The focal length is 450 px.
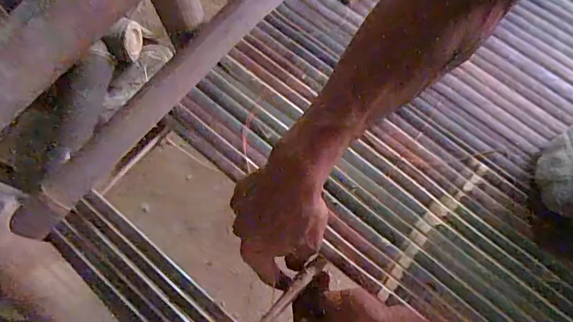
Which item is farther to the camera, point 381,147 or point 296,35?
point 296,35

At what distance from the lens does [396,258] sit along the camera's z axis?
0.427 m

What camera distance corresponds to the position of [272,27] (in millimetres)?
511

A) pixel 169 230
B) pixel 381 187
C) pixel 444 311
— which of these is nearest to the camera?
pixel 444 311

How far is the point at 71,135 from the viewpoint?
30.89 inches

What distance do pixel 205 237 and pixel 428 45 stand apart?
56.0cm

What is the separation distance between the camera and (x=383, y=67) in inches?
13.95

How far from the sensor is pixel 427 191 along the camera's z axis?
17.62 inches

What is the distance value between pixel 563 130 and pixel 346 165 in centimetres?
22.6

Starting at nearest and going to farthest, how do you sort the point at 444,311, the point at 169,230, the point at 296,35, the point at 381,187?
1. the point at 444,311
2. the point at 381,187
3. the point at 296,35
4. the point at 169,230

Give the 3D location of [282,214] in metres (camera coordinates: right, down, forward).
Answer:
(-0.004, 0.047, 0.392)

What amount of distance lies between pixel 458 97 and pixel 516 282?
0.194 metres

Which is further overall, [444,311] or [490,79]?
[490,79]

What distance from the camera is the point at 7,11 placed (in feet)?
2.307

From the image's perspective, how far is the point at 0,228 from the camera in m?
0.432

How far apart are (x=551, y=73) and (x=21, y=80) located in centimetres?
75.4

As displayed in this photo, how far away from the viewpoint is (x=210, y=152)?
477 mm

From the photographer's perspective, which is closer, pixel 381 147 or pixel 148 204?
pixel 381 147

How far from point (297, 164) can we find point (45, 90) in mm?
578

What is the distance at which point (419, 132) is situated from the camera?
467mm

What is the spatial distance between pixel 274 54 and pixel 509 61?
25.5cm

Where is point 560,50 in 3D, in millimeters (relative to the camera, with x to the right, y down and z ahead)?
(301, -122, 492)

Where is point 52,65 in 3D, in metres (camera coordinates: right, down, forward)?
(-0.395, -0.160, 0.767)
